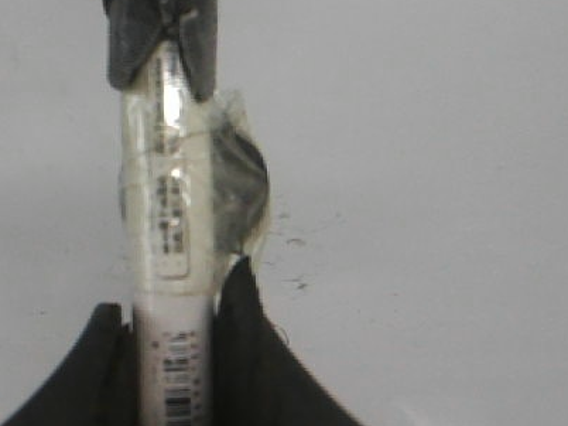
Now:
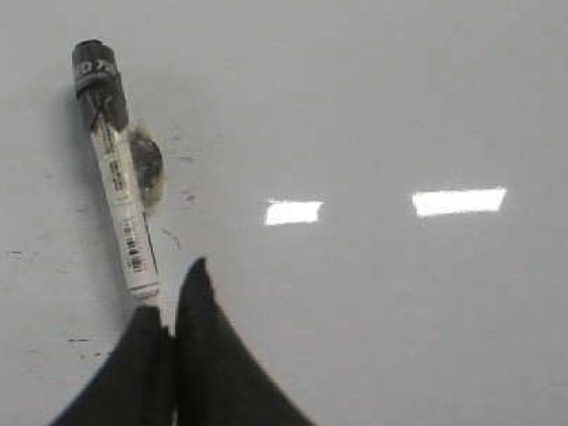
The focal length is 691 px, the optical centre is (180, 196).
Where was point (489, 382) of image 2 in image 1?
out of view
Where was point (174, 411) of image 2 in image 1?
on the gripper
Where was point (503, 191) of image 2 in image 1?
out of view
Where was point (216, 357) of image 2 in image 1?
on the gripper
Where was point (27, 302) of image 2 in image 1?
hidden
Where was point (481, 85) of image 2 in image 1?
out of view
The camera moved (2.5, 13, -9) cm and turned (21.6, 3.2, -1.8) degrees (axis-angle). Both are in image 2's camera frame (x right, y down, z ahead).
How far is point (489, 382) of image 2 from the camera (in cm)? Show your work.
Match in image 1: out of view, so can't triangulate
Depth by eye ≈ 31.3 cm
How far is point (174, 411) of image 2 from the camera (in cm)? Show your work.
Match in image 1: it moves with the camera, so can't triangulate
Depth by eye ≈ 10.9 cm
